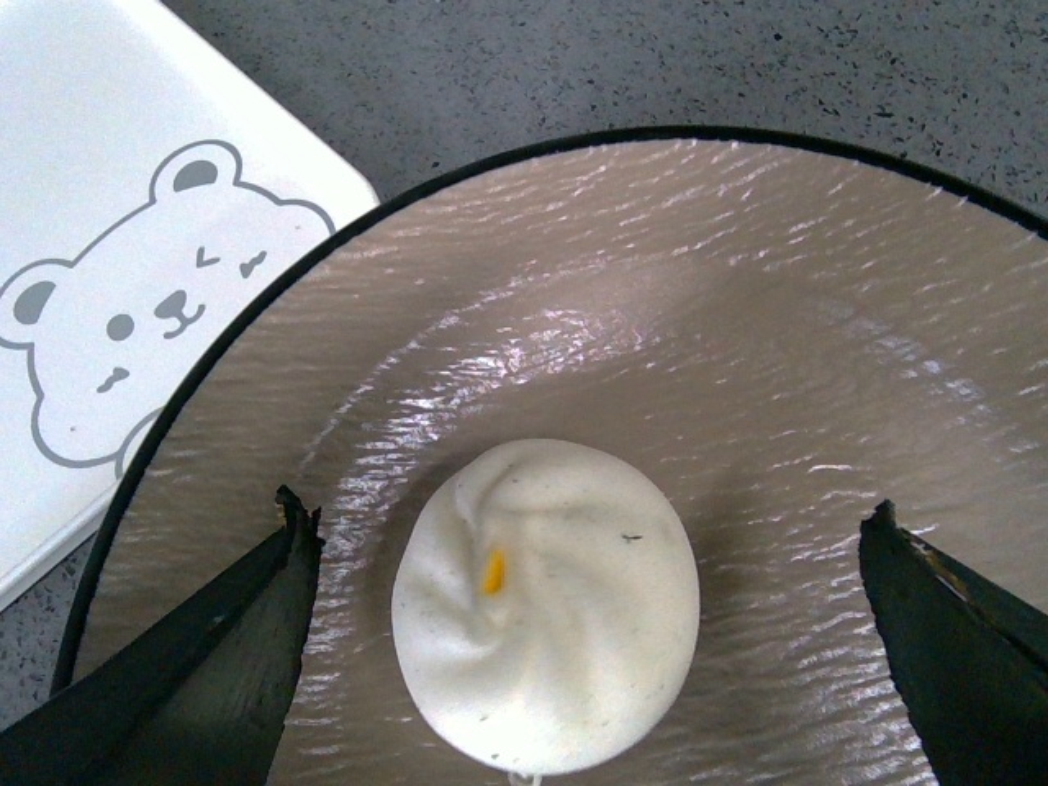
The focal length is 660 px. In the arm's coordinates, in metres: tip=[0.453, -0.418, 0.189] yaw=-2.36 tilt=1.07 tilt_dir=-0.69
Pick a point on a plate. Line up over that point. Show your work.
Plate: pixel (798, 326)
Where the gripper would land: (584, 550)
Gap right in the image ≈ 0.048 m
Gap up in the image ≈ 0.055 m
Image right, in the arm's axes = (cos(yaw), sin(yaw)) = (cos(-2.36), sin(-2.36)) = (-0.710, -0.704)
Image up, in the arm's axes = (-sin(yaw), cos(yaw)) = (0.704, -0.710)
Move = gap right × image right + gap up × image up = 0.048 × (-0.710, -0.704) + 0.055 × (0.704, -0.710) = (0.005, -0.073) m
New position = tip + move = (0.453, -0.418) + (0.005, -0.073) = (0.458, -0.491) m
Distance to move = √(0.005² + (-0.073)²) = 0.073 m
Already lined up (within 0.02 m)? 0.073 ≥ 0.02, so no
